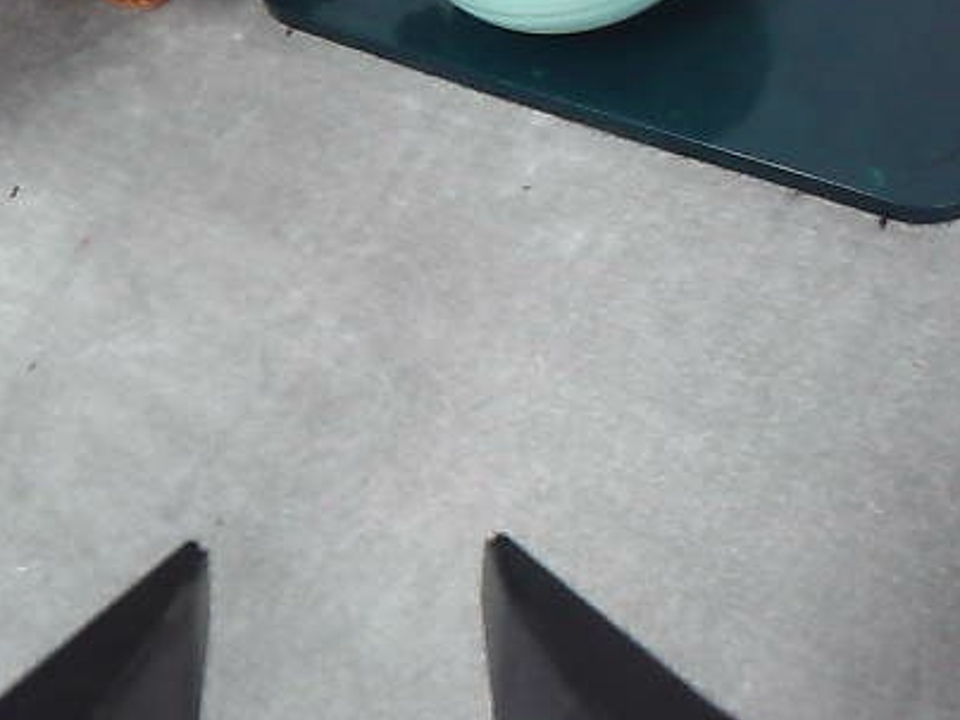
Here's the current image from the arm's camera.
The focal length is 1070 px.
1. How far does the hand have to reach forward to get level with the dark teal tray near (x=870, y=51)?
8.9 in.
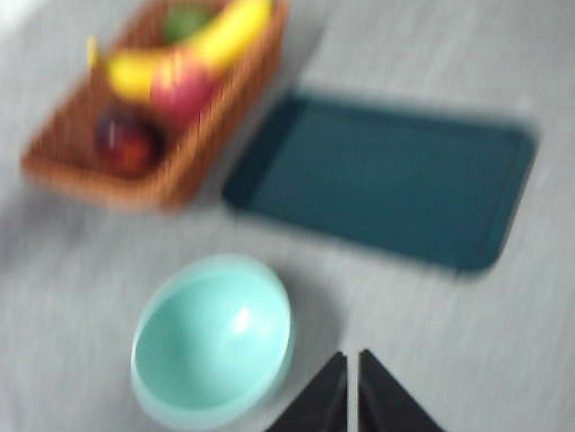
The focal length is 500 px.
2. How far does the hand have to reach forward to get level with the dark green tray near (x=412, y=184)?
13.1 in.
